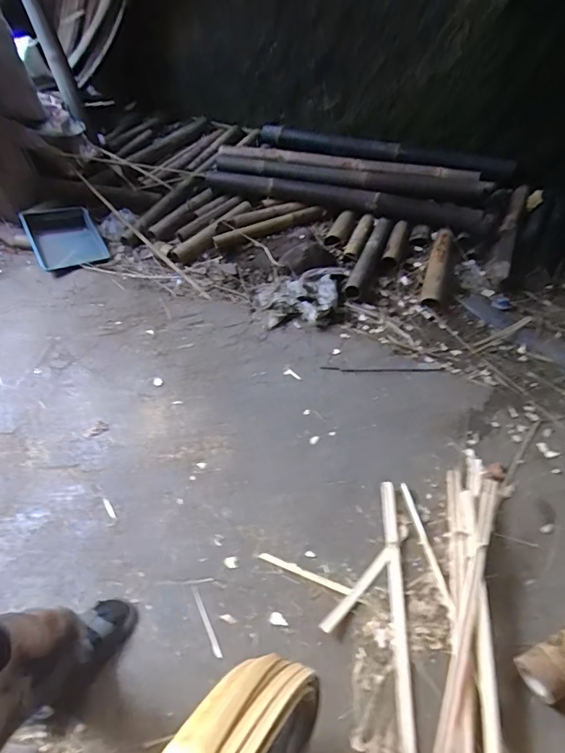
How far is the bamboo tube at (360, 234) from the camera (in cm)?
182.5
